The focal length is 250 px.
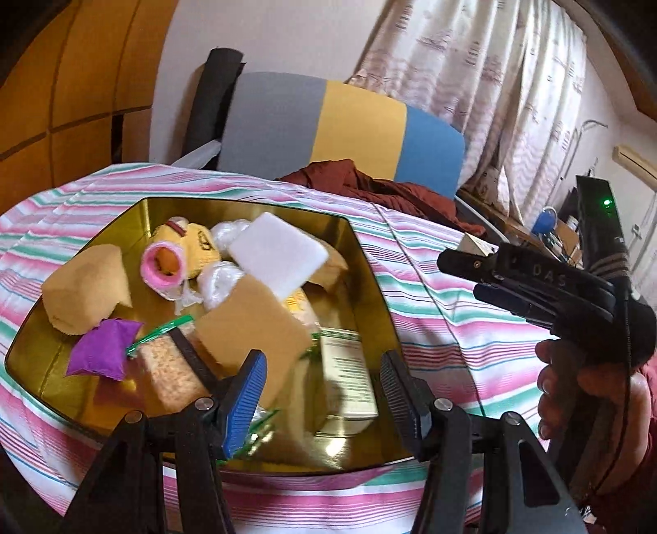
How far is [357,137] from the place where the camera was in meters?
0.909

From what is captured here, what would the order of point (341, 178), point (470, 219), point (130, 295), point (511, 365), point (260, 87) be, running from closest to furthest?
point (130, 295), point (511, 365), point (341, 178), point (260, 87), point (470, 219)

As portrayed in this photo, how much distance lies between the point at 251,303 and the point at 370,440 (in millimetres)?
122

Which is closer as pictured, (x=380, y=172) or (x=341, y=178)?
(x=341, y=178)

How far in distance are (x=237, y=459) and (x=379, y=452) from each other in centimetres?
9.3

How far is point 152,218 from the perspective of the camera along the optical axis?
26.7 centimetres

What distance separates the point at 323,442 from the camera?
0.465 ft

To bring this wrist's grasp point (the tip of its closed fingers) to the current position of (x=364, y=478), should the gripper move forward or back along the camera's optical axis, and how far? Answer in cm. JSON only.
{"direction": "back", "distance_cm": 2.5}

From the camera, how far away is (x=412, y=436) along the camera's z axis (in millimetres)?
69

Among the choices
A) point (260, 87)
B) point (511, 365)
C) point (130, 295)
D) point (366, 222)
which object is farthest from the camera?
point (260, 87)

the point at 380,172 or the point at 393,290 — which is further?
the point at 380,172

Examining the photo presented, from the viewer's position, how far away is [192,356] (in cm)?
13.9

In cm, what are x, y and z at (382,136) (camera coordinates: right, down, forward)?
(25.5, -64.3, 91.7)

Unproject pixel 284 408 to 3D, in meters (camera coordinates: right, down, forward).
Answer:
(-0.026, 0.082, 0.155)

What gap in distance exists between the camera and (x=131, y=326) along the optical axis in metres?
0.143

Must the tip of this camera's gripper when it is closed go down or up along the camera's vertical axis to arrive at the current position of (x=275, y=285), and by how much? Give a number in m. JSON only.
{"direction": "up", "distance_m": 0.036}

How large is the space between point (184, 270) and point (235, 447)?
130mm

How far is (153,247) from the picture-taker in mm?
147

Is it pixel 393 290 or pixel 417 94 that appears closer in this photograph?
pixel 393 290

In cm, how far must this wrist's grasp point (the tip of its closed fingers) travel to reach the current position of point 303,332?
2.7

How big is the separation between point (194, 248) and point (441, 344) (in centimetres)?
26.4

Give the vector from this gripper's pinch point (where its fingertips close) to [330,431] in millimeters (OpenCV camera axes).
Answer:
(5, 55, 7)

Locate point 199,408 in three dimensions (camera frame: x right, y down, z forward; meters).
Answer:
(-0.042, 0.041, 0.071)

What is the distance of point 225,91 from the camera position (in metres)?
0.793

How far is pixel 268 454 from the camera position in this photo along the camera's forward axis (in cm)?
12.8

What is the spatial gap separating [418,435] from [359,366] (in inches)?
3.57

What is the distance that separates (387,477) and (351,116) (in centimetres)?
111.2
